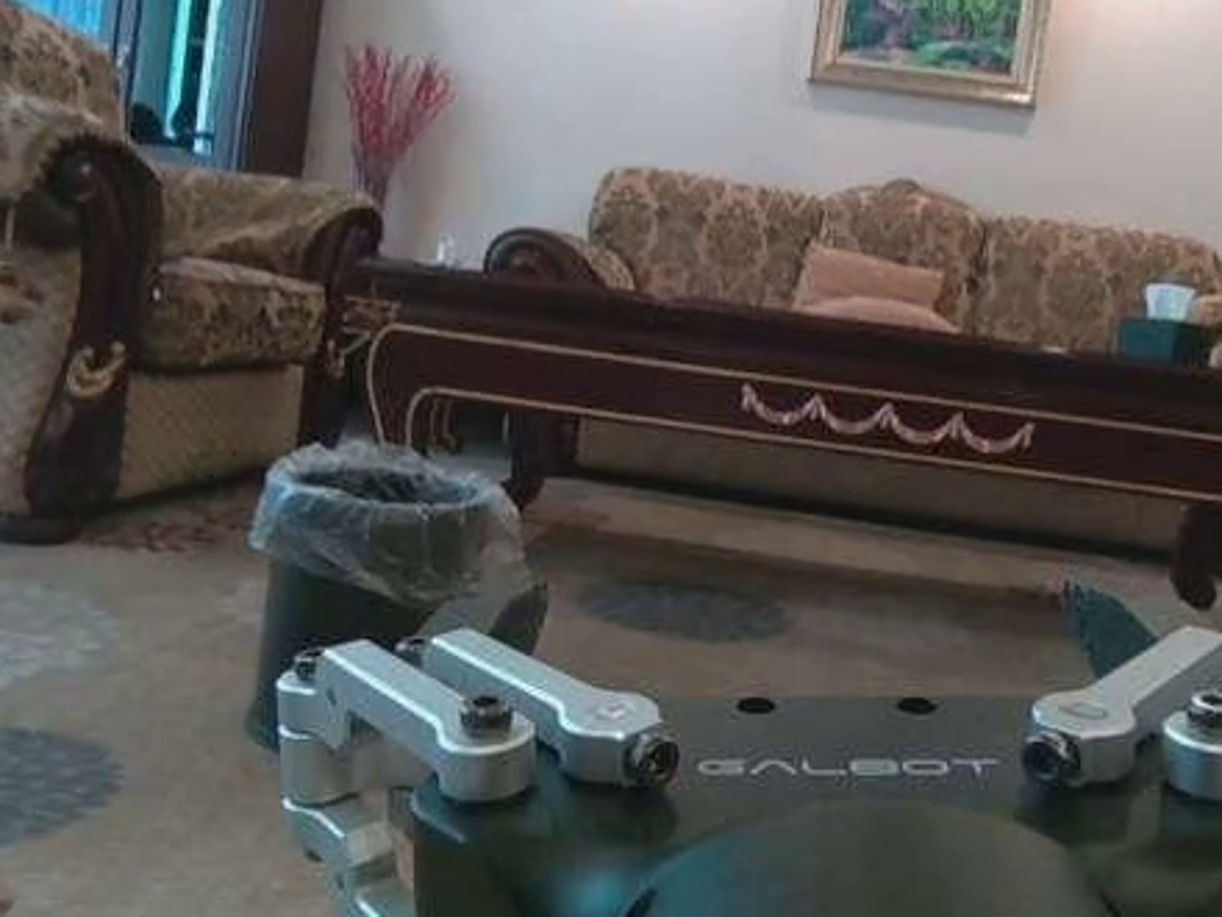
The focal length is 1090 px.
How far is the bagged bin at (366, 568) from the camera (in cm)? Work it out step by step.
Actual size ≈ 27.8 cm
Opposite edges: (265, 606), (515, 513)
Size in pixels = √((515 − 265)² + (606 − 513)²) = 267 px
Depth = focal length × actual size ÷ size in pixels = 1090 × 27.8 ÷ 267 = 113.5 cm
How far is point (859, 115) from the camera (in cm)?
382.6
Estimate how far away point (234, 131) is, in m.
3.584
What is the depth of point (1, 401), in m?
1.620
